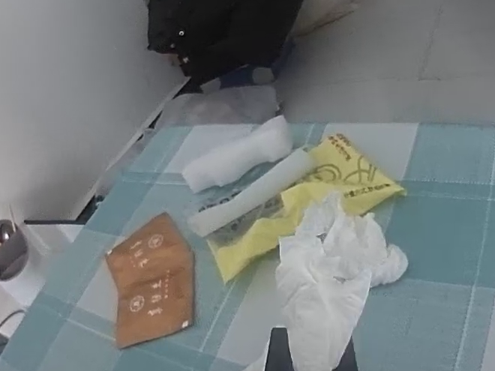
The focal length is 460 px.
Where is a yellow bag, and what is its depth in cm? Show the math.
Position in the image: (343, 172)
Edges: (209, 246), (371, 161)
Apparent size = √((371 - 209)² + (246 - 161)²) = 183 px
Real size ≈ 11.8 cm
Distance from the camera = focal length · real size / apparent size = 460 · 11.8 / 183 = 29.7 cm
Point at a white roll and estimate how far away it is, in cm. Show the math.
Position in the image: (298, 165)
Edges: (192, 232), (311, 157)
Apparent size = √((311 - 192)² + (232 - 157)²) = 141 px
Real size ≈ 9.6 cm
Distance from the camera = focal length · real size / apparent size = 460 · 9.6 / 141 = 31.3 cm
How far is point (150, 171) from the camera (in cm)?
41.0
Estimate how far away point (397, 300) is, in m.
0.243
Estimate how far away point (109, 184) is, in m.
1.003
